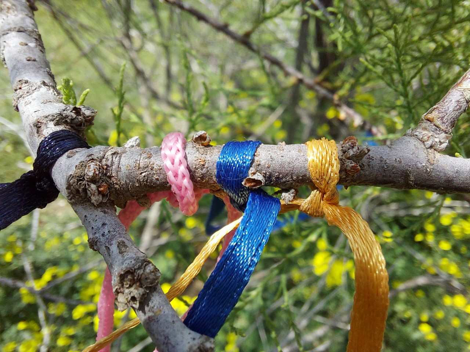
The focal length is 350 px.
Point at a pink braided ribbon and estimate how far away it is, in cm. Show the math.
Pixel: (179, 173)
Opposite edges: (168, 134), (191, 214)
Apparent span = sqrt((191 - 168)^2 + (214 - 134)^2) = 83 px
Real span ≈ 2.0 cm
Depth = focal length * real span / apparent span = 350 * 2.0 / 83 = 8.4 cm
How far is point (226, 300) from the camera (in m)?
0.076
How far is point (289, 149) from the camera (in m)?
0.086
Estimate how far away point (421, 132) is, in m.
0.088
